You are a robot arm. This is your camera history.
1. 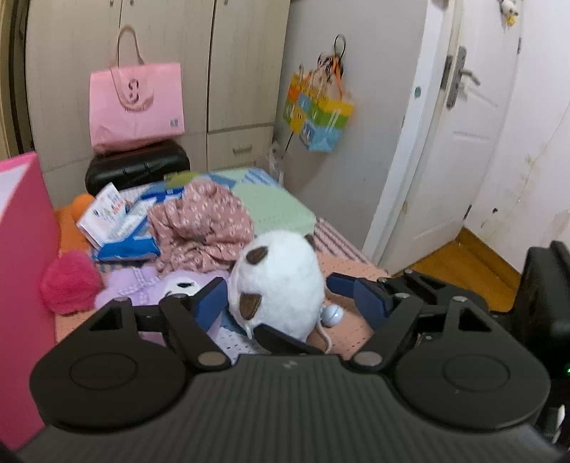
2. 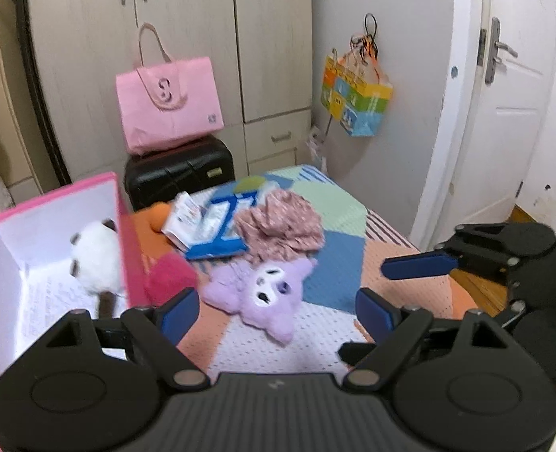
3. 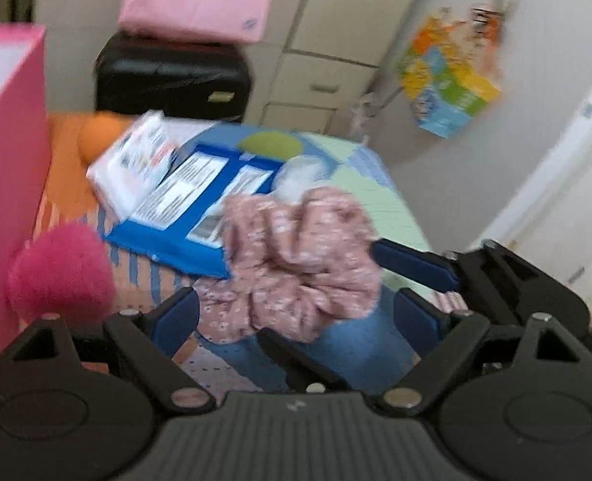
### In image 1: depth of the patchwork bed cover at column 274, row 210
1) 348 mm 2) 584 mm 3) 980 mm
1

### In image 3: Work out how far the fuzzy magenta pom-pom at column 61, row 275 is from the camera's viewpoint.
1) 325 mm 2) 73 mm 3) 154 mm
3

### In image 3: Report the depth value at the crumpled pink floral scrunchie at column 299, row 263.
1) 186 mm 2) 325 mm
1

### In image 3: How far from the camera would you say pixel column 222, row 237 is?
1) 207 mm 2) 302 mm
1

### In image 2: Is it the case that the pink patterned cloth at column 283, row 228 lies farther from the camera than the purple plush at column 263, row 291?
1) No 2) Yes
2

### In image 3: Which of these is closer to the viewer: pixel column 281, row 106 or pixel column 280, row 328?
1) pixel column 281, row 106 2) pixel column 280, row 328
2

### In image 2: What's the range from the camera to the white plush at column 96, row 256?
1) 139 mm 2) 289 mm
2

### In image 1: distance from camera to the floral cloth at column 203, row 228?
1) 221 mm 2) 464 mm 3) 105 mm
1

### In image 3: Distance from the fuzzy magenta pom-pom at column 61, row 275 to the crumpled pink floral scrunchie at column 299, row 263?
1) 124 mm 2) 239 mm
1

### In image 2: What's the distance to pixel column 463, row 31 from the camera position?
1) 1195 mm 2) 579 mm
2

